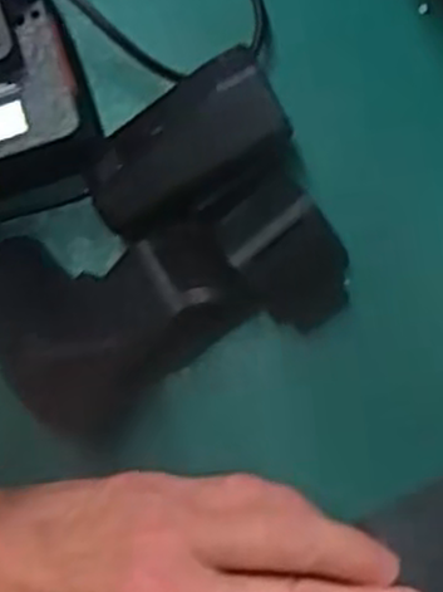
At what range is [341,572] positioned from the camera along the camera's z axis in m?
0.30

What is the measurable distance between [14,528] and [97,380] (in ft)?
0.17

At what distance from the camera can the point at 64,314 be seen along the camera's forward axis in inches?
12.14

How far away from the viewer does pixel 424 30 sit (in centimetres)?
34.2

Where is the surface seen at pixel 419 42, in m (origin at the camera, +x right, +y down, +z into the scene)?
(0.075, -0.096, 0.343)

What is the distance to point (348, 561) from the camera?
30.2 cm

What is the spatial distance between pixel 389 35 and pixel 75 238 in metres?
0.14

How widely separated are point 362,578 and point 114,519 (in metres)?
0.08

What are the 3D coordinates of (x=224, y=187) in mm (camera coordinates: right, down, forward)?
(1, -36, 307)

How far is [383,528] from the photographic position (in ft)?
1.06

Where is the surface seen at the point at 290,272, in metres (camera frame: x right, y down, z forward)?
(0.023, -0.008, 0.315)

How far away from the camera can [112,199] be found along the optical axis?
30.5 cm

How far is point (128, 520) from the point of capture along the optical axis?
0.29m

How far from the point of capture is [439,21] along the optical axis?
341mm

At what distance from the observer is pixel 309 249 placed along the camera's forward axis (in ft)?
1.03

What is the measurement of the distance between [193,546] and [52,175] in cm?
13.3
